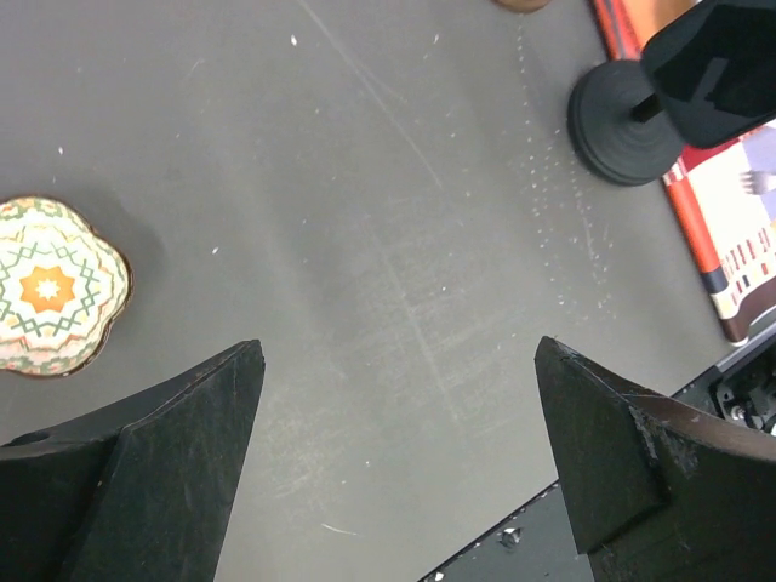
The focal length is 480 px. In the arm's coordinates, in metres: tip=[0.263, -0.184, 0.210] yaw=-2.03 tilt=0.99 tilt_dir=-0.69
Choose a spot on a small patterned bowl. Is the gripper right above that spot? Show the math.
Small patterned bowl: pixel (47, 286)
Spot straight below the gripper: (307, 341)
Error right in the image ≈ -0.155 m
Error up in the image ≈ 0.033 m
Image right, in the arm's axes = (cos(yaw), sin(yaw)) = (cos(-2.03), sin(-2.03)) = (-0.443, -0.896)
Image up, in the arm's axes = (-sin(yaw), cos(yaw)) = (0.896, -0.443)
Move = error right × image right + error up × image up = -0.155 × (-0.443, -0.896) + 0.033 × (0.896, -0.443) = (0.098, 0.124) m
New position = tip + move = (0.263, -0.184) + (0.098, 0.124) = (0.361, -0.060) m
Distance to move = √(0.098² + 0.124²) = 0.158 m
Lined up (within 0.02 m)? 0.158 ≥ 0.02, so no
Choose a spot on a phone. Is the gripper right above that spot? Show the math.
Phone: pixel (715, 67)
Spot straight below the gripper: (307, 341)
Error right in the image ≈ 0.202 m
Error up in the image ≈ 0.155 m
Image right, in the arm's axes = (cos(yaw), sin(yaw)) = (cos(-2.03), sin(-2.03)) = (-0.443, -0.896)
Image up, in the arm's axes = (-sin(yaw), cos(yaw)) = (0.896, -0.443)
Move = error right × image right + error up × image up = 0.202 × (-0.443, -0.896) + 0.155 × (0.896, -0.443) = (0.049, -0.250) m
New position = tip + move = (0.263, -0.184) + (0.049, -0.250) = (0.312, -0.434) m
Distance to move = √(0.049² + (-0.250)²) = 0.255 m
Lined up (within 0.02 m)? 0.255 ≥ 0.02, so no
